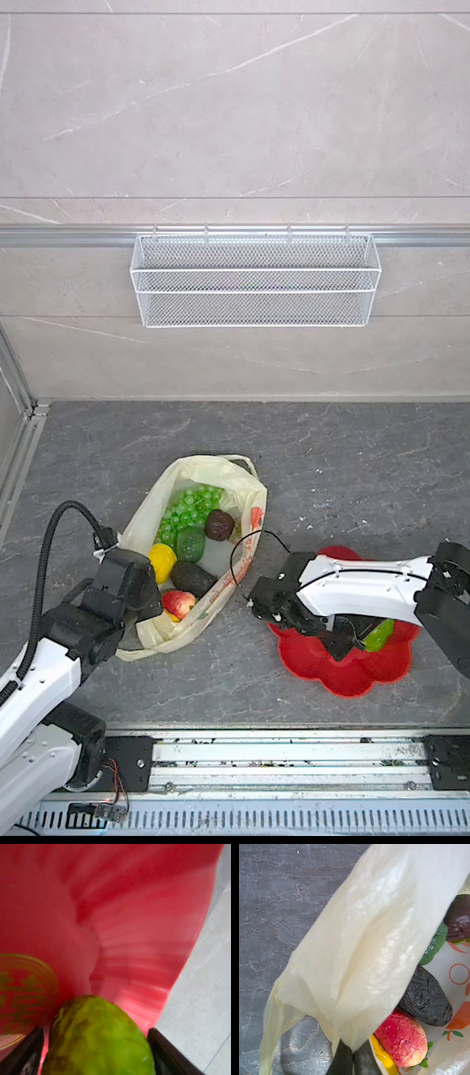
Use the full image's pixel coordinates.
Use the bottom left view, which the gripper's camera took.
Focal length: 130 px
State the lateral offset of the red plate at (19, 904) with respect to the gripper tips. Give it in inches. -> left by 1.3 inches
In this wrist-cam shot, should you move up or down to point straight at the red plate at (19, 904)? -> up
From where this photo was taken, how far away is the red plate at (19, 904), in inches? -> ~2.2 inches
